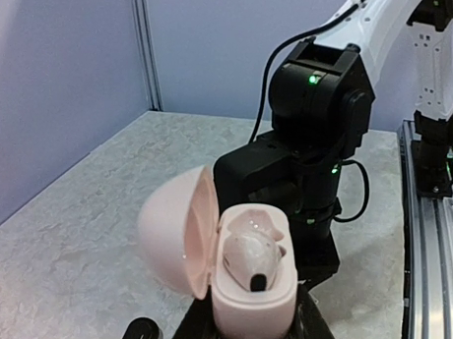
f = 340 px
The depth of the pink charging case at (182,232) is seven centimetres.
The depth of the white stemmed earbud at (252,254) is seven centimetres.
